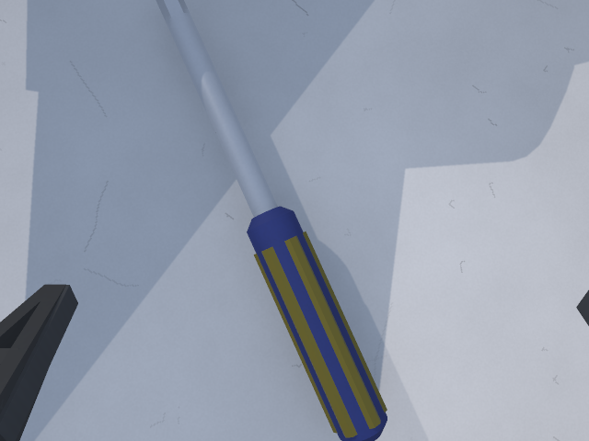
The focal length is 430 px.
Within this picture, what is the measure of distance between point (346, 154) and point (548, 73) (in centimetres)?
7.7

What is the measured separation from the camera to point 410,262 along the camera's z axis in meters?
0.14

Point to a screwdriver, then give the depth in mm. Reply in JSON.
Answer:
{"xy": [287, 259], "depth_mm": 120}

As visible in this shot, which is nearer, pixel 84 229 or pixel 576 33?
pixel 84 229

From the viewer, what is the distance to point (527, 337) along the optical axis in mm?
143

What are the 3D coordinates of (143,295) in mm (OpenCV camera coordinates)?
(-47, 23, 131)

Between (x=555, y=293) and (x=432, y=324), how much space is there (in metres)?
0.04

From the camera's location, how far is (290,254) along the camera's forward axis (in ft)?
0.40

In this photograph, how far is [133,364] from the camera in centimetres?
12.9

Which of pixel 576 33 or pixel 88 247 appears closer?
pixel 88 247

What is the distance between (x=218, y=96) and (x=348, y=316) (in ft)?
0.26

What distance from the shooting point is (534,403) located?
14.1 cm

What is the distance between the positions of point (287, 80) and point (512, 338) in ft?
0.37

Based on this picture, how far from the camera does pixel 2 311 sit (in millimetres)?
126

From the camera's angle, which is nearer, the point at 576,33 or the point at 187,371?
the point at 187,371

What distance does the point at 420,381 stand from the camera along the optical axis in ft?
0.45

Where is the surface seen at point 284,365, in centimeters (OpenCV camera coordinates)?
(-0.3, 4.5, 13.4)

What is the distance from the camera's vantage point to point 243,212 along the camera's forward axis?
0.14m
